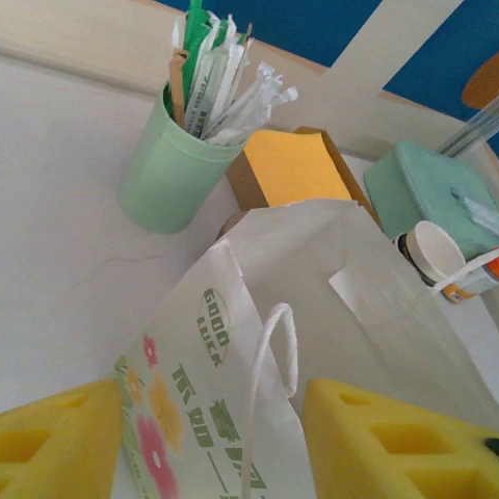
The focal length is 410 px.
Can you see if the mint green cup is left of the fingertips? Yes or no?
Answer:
Yes
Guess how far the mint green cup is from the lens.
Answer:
It's roughly 42.3 cm from the lens.
